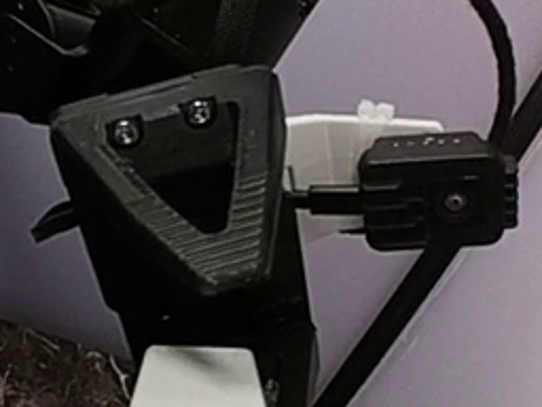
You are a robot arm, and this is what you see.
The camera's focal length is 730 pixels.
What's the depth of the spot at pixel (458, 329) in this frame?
The spot at pixel (458, 329) is at a depth of 919mm.
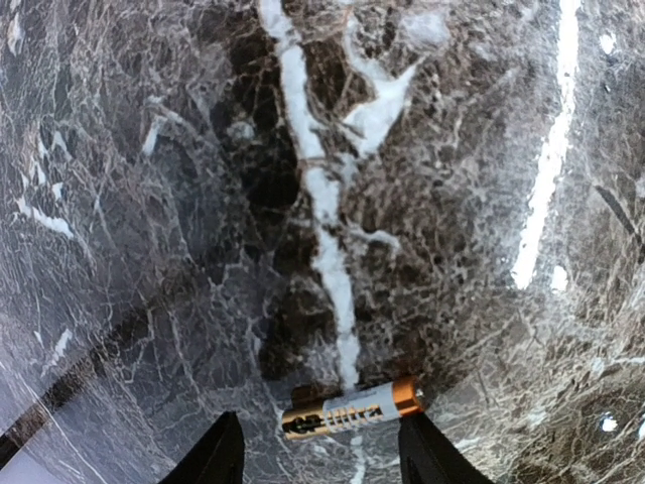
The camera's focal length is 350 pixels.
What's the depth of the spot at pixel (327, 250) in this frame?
The spot at pixel (327, 250) is at a depth of 78mm.
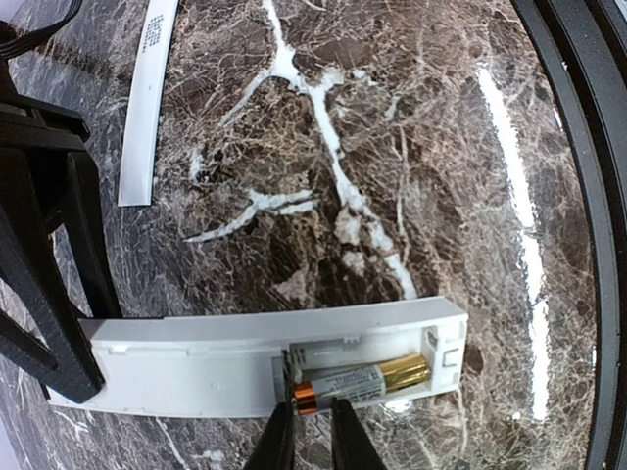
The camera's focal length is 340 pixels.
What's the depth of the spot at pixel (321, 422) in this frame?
The spot at pixel (321, 422) is at a depth of 138mm.
